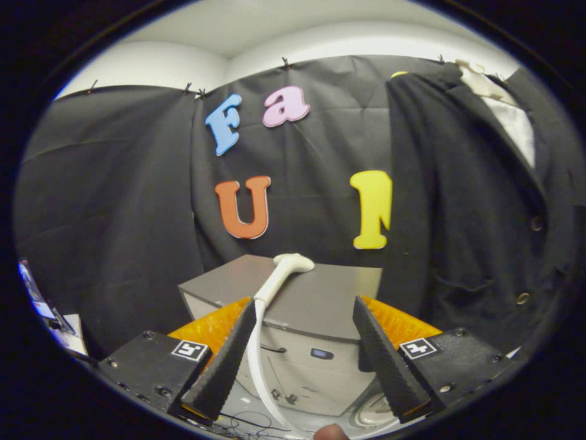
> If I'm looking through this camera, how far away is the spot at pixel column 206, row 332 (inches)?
3.4 in
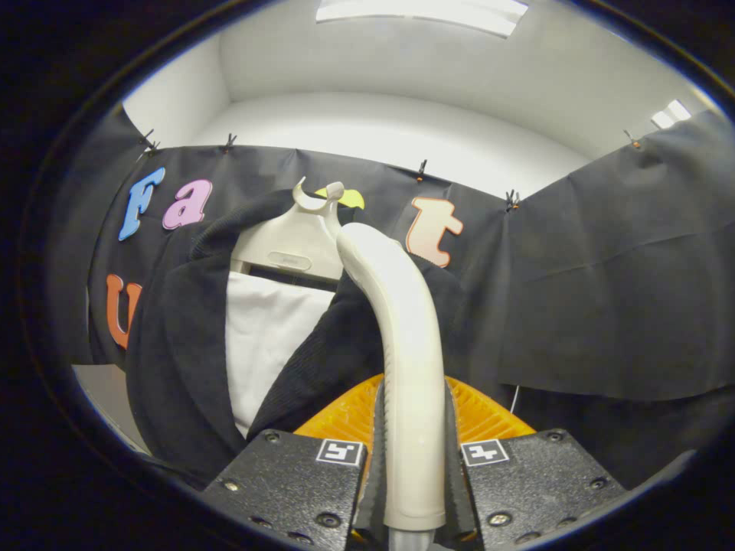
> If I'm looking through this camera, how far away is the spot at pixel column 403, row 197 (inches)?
33.4 in
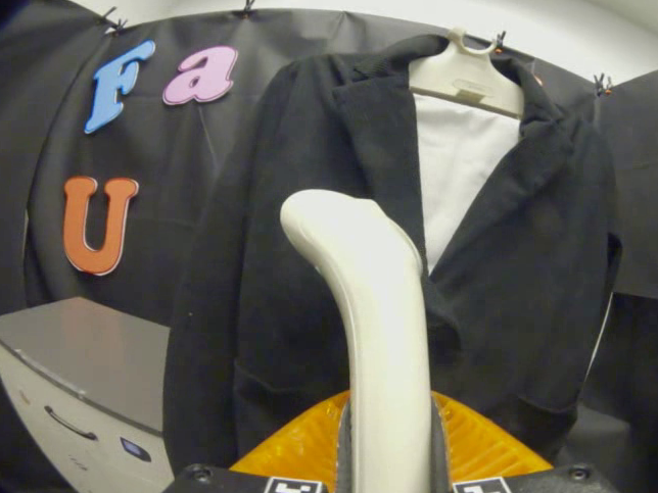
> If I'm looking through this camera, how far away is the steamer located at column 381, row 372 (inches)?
4.1 in
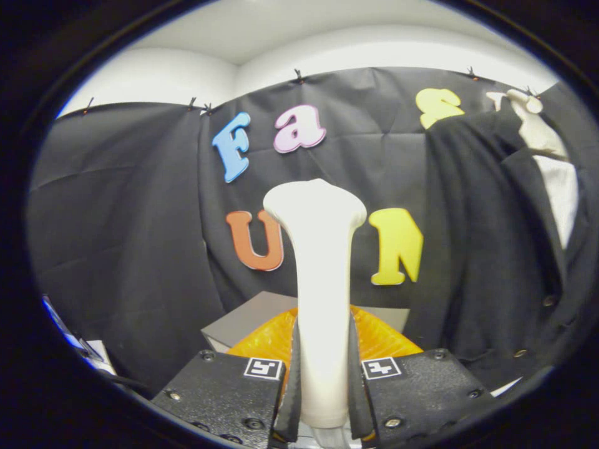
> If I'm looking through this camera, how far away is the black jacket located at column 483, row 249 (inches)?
6.2 in
